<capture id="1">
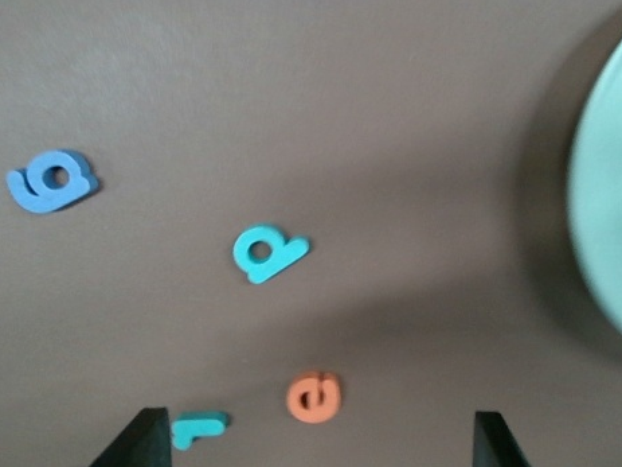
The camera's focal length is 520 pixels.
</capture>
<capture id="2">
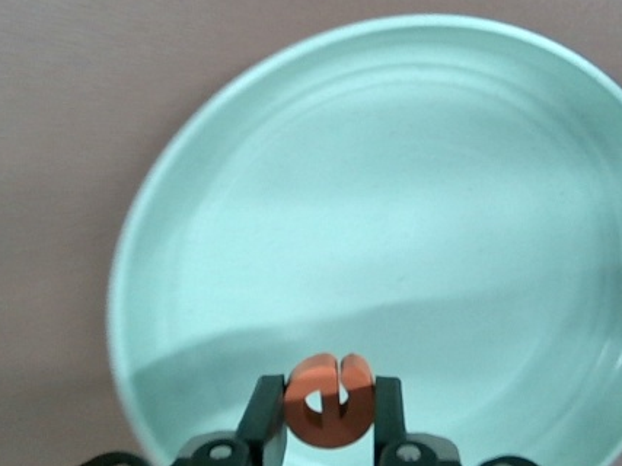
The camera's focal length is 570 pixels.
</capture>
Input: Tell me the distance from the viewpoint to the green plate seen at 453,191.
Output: 19.7 cm
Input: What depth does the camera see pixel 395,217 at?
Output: 19.8 cm
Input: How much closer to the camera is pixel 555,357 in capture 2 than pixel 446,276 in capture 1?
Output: 3.7 cm
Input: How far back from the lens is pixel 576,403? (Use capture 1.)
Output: 26.6 cm
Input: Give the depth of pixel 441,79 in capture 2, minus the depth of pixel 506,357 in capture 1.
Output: -8.1 cm
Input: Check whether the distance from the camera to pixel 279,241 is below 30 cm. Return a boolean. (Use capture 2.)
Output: true
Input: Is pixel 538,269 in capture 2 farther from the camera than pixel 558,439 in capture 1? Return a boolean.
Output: false
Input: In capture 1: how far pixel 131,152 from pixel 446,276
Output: 16.1 cm
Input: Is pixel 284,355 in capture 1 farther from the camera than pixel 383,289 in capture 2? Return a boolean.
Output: true
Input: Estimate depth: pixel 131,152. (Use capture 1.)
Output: 24.6 cm
